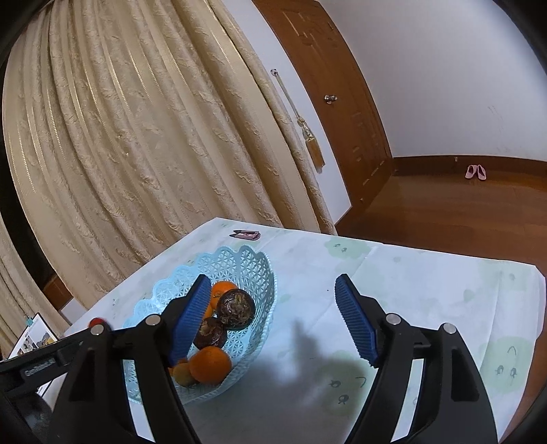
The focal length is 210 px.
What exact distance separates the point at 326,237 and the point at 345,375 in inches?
7.48

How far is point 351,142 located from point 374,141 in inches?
17.77

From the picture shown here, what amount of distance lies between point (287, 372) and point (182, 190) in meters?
0.783

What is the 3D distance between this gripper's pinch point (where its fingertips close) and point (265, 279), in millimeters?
80

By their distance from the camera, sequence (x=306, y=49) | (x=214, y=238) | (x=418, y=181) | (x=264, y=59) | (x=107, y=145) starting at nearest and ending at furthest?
(x=214, y=238) → (x=107, y=145) → (x=264, y=59) → (x=306, y=49) → (x=418, y=181)

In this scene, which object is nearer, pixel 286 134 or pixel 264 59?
pixel 286 134

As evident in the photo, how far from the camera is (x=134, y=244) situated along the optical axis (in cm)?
59.6

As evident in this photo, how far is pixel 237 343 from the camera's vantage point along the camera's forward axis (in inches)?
7.33

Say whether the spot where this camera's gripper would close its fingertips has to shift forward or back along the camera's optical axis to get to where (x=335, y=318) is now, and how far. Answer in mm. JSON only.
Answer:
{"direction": "forward", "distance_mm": 38}

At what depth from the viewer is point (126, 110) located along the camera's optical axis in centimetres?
55.5

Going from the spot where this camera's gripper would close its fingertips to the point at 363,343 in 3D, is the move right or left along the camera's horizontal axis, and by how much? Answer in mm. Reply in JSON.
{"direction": "right", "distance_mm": 37}

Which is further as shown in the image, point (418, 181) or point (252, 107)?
point (418, 181)

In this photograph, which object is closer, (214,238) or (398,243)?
(214,238)

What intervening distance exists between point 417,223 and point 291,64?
1.393 m

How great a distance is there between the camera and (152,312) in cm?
23.5

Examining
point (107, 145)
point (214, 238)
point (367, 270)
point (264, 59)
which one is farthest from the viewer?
point (264, 59)

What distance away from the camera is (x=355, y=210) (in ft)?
5.131

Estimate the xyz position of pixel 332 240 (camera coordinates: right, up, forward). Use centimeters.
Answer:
(8.2, -2.2, 27.0)

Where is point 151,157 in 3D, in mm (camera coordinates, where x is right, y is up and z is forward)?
(-459, 257, 686)

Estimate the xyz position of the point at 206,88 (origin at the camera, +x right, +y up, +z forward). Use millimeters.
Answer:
(-261, 547, 691)

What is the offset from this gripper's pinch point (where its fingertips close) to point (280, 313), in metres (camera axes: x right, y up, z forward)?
(0.009, -0.055, 0.073)

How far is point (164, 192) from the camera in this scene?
0.649 m

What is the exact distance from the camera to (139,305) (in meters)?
0.229

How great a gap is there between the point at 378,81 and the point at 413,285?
223.3cm

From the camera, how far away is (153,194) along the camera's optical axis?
2.059ft

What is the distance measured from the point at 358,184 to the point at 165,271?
1.539 meters

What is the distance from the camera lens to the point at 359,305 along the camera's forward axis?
83 millimetres
